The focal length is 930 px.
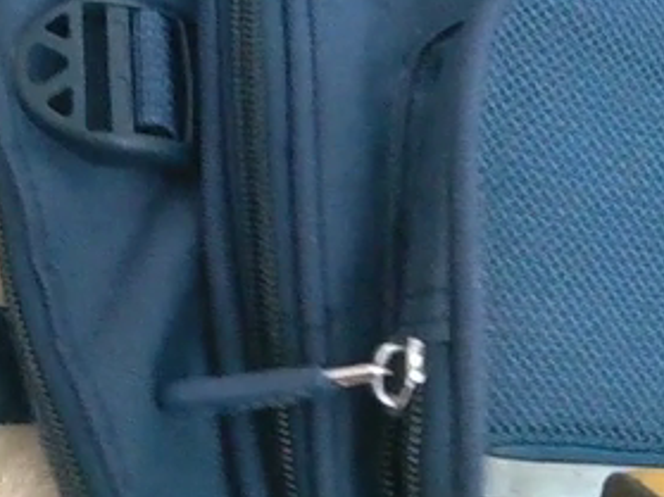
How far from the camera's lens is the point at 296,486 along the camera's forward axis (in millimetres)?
164

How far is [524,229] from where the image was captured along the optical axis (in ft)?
0.54

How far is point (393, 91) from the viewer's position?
0.17m

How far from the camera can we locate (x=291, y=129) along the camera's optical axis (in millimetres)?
158

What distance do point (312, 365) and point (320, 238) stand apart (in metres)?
0.02

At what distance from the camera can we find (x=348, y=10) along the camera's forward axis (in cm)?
16.4

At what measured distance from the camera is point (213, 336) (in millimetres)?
168

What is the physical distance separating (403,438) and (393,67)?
65 millimetres

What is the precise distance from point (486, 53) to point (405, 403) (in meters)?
0.06

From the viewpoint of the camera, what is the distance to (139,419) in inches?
6.23

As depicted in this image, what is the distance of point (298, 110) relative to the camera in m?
0.16

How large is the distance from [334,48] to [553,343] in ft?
0.20

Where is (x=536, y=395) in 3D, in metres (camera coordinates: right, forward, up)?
(0.033, 0.160, -0.024)

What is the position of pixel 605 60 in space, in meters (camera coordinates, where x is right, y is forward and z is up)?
(0.051, 0.178, 0.035)

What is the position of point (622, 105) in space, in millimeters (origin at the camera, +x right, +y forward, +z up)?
(54, 181, 27)

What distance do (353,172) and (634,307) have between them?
0.188ft

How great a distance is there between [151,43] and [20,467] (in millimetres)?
89

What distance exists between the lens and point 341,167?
162 millimetres
